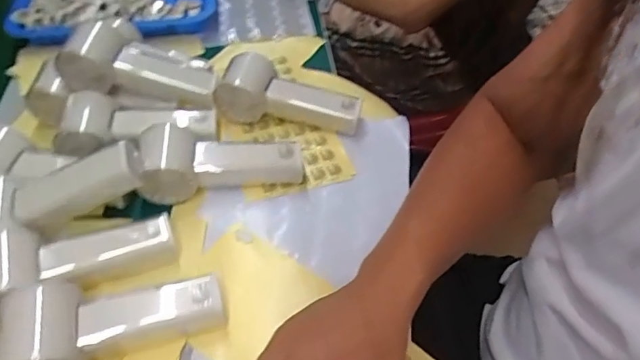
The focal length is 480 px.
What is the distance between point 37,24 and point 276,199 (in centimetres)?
40.1

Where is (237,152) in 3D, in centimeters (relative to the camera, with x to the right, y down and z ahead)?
(-7.8, -2.6, 45.4)

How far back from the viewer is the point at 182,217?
1.432ft

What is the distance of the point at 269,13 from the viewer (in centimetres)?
70.6

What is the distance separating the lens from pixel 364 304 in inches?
12.14

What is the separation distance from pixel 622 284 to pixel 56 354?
1.146ft

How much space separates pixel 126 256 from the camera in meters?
0.391

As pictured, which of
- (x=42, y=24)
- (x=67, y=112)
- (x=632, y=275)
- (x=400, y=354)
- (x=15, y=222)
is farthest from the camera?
(x=42, y=24)

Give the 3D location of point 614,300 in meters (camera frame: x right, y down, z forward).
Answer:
(0.170, 0.069, 0.278)

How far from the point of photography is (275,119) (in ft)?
1.700

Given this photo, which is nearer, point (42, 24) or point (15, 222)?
point (15, 222)

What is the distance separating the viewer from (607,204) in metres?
0.274

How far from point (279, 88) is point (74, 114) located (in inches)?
8.52

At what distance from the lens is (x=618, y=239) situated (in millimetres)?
269

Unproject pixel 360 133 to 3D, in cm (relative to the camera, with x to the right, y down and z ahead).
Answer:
(4.4, -5.0, 52.1)

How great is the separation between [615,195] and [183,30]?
1.782 feet

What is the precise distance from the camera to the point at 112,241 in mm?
397

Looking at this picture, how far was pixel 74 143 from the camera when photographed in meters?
0.454

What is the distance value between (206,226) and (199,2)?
40.3 cm

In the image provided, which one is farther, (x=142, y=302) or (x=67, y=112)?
(x=67, y=112)

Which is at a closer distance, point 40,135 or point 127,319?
point 127,319

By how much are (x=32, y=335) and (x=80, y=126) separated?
10.56 inches

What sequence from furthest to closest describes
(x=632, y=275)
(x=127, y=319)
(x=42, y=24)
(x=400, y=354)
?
(x=42, y=24) > (x=127, y=319) > (x=400, y=354) > (x=632, y=275)
